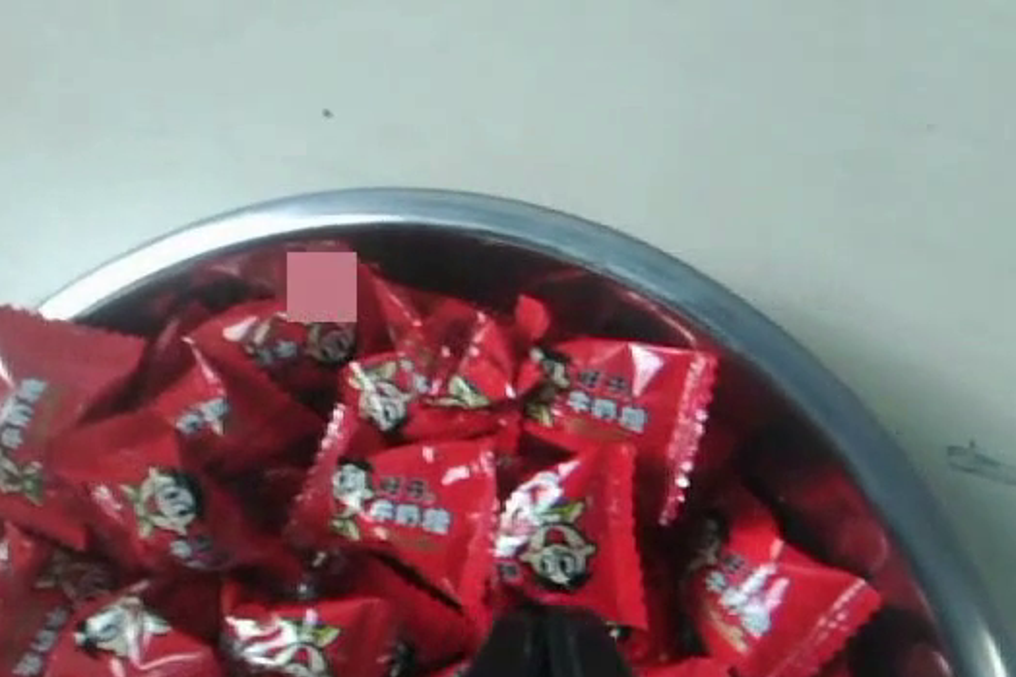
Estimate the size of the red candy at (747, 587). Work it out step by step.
Real span ≈ 2.9 cm
Opposite edges: (700, 545), (829, 659)
Span in the image = √((829 - 700)² + (659 - 545)²) = 172 px
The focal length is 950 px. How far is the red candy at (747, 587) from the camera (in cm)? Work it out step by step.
Distance from the camera = focal length · real span / span in the image = 950 · 2.9 / 172 = 16.0 cm
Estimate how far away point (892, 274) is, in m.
0.19
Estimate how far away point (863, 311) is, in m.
0.19
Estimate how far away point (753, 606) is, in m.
0.16
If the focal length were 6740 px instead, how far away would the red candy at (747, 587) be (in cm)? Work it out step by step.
Distance from the camera = focal length · real span / span in the image = 6740 · 2.9 / 172 = 113.6 cm
